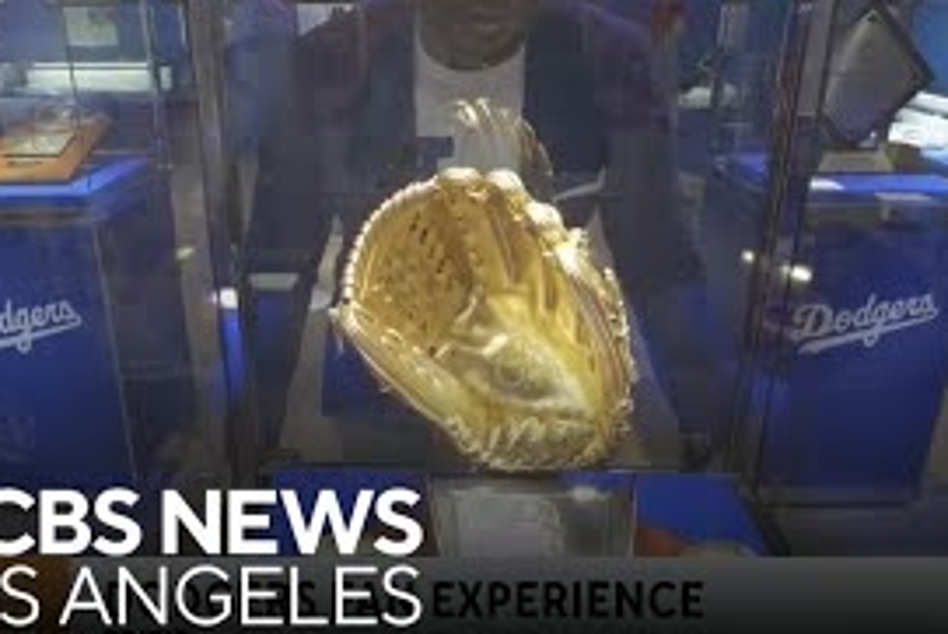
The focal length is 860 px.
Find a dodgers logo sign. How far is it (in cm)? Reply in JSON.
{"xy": [858, 320], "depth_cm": 213.5}
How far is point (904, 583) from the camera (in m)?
1.123
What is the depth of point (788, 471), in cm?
221.2
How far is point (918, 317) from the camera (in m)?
2.144
